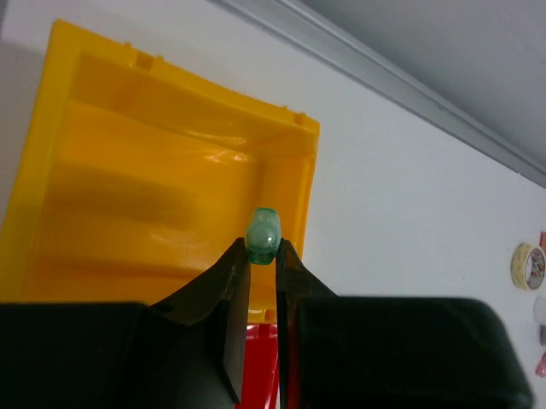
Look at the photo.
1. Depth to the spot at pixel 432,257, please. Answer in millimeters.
Somewhere near 411 millimeters.
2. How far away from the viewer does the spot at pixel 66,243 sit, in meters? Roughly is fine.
The spot at pixel 66,243 sits about 0.19 meters away.
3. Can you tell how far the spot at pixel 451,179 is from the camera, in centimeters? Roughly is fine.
Estimated at 43 centimeters.
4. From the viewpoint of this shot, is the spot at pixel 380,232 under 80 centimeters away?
Yep
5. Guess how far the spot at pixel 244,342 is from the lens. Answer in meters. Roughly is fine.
About 0.12 meters from the camera.
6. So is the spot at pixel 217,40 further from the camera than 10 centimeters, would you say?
Yep
